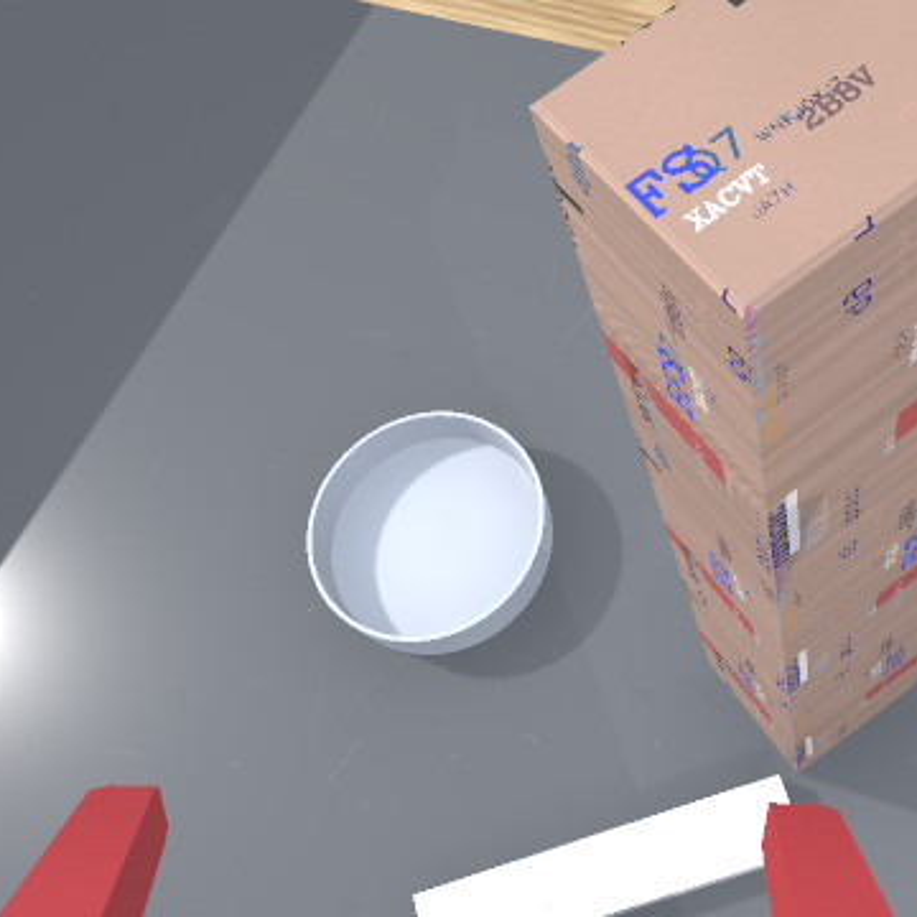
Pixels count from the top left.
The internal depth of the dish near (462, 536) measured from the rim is 0.5 inches.
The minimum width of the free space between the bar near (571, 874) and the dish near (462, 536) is 2.5 inches.
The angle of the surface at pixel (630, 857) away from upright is 90°.
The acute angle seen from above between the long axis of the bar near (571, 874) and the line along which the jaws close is 17°.
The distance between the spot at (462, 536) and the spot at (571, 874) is 4.1 inches.
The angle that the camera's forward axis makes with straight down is 31°.
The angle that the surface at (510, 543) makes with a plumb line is 90°.
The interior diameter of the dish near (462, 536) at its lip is 2.8 inches.
